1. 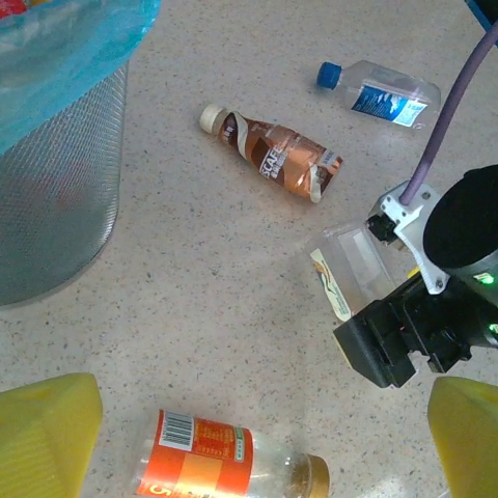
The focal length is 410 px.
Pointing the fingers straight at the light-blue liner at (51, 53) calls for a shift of 69 millimeters to the left and 70 millimeters up.
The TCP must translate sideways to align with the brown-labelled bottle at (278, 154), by 15 millimeters to the right.
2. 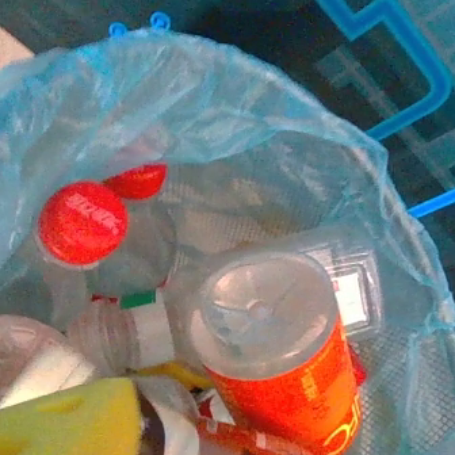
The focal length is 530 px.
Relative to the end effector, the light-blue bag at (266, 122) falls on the left.
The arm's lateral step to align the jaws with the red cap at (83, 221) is 80 millimeters to the left.
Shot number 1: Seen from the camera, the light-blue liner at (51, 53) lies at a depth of 129 millimeters.
